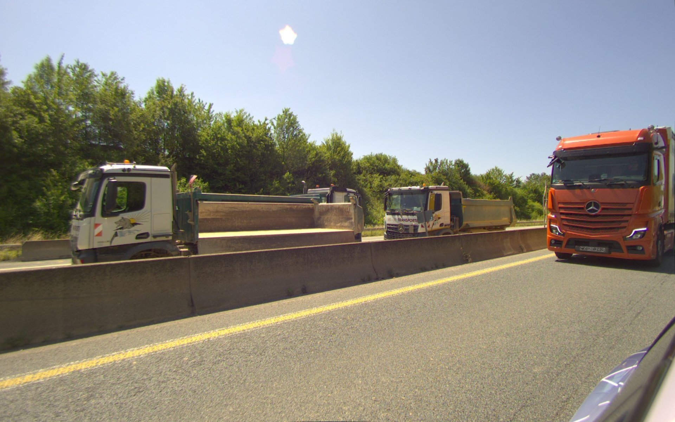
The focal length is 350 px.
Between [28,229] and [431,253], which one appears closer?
[431,253]

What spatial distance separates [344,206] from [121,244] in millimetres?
7638

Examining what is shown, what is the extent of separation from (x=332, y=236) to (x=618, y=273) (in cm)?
789

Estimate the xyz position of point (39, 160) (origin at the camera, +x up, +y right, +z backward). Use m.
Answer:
(3.57, -23.36, -27.75)

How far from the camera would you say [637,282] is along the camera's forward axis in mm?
7166

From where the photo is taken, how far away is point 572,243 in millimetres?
10172

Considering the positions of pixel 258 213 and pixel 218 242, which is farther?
pixel 258 213

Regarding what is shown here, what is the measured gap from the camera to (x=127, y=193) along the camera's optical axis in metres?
10.2

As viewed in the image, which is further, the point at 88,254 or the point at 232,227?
the point at 232,227

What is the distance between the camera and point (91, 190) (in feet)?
26.3

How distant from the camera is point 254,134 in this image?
3420cm

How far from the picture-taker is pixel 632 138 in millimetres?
9306

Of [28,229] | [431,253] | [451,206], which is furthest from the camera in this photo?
[28,229]

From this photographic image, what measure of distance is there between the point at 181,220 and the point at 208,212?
182 centimetres

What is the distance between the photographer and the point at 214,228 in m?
12.0

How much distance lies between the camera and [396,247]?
839 cm

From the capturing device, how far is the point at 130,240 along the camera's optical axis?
8.34 meters

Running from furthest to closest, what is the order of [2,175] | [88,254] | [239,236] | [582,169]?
[2,175]
[582,169]
[239,236]
[88,254]

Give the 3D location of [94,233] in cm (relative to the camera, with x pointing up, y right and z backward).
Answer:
(-58, -541, -792)

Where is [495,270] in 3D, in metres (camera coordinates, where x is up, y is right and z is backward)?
(-1.52, 4.03, -8.64)

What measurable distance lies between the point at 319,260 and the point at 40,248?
17623 mm

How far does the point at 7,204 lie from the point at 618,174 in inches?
1242

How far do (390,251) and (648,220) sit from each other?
6800 millimetres
